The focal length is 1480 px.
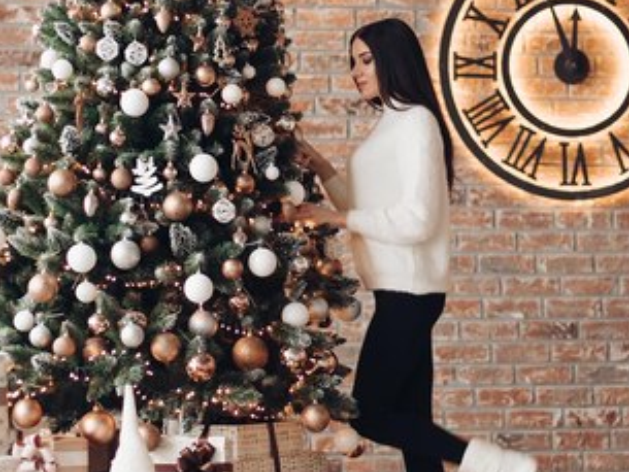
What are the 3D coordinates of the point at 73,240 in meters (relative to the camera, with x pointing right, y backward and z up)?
(-0.62, -3.84, -0.01)

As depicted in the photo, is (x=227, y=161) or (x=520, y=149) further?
(x=520, y=149)

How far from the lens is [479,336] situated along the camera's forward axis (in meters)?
6.17

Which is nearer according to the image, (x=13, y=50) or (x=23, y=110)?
(x=23, y=110)

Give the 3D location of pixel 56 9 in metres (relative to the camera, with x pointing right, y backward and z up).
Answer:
(-0.69, -3.99, 0.61)

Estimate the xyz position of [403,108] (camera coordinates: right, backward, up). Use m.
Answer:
(0.24, -3.91, 0.34)

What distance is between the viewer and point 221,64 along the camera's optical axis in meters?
3.93

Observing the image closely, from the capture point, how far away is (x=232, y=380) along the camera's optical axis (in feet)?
12.6

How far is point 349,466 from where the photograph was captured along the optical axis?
607cm

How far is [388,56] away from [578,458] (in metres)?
2.84

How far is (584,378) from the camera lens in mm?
6212

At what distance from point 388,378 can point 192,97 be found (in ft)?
2.99

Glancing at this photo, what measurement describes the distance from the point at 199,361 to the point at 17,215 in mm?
645

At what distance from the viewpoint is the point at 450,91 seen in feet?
20.4

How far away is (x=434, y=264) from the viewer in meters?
3.90

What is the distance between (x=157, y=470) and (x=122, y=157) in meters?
0.83

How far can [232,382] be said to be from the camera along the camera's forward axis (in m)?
3.85

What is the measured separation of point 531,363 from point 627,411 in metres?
0.47

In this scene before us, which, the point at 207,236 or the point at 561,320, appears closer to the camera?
the point at 207,236

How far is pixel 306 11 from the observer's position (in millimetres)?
6188

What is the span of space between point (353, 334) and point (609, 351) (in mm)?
1097
